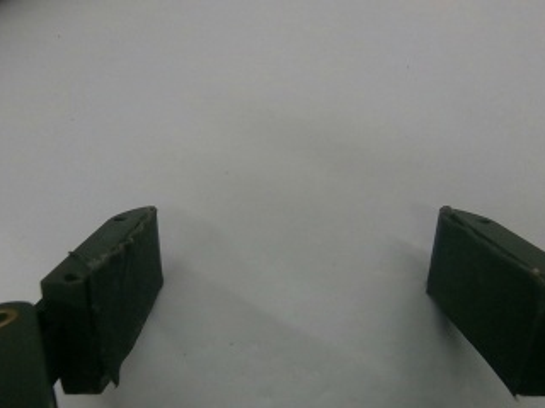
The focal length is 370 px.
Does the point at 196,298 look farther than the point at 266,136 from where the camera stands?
No

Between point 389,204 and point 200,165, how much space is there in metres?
0.06

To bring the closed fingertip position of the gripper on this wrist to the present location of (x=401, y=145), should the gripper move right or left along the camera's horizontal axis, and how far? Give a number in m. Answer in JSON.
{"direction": "right", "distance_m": 0.038}

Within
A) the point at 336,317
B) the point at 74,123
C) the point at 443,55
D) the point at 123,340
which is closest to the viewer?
the point at 123,340

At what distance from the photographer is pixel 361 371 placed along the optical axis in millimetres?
92

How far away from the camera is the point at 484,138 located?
130 millimetres

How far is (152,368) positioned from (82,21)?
0.14 metres

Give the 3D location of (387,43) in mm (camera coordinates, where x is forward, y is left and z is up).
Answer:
(154, -47, 66)

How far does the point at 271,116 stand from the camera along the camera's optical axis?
132mm

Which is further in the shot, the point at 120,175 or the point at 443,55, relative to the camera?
the point at 443,55

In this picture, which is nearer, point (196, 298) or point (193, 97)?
point (196, 298)

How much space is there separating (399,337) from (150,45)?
13.9 cm

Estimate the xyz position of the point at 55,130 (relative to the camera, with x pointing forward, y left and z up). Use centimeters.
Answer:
(12.5, 7.5, 2.6)

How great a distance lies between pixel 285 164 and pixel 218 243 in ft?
0.11

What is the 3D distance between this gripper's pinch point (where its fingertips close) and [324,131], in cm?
3.8

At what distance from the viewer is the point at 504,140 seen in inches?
5.14

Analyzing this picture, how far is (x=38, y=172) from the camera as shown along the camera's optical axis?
116 mm

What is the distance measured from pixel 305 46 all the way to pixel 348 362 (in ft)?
0.39

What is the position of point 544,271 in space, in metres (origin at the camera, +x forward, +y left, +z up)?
(0.062, -0.045, -0.011)

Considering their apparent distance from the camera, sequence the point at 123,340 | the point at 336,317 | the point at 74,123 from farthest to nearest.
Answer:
the point at 74,123 → the point at 336,317 → the point at 123,340

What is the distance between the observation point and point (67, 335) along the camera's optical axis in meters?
0.06

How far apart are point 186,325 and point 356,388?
1.78 inches

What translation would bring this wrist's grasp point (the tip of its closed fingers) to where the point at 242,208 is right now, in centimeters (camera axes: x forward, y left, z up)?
(0.0, 1.5, 0.5)

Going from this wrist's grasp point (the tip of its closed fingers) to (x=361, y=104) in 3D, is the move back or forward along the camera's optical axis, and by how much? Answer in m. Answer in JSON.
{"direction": "forward", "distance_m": 0.023}

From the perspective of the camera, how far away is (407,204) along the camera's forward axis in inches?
4.57

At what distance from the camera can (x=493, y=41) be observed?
157 millimetres

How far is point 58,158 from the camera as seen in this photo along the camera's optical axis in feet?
0.39
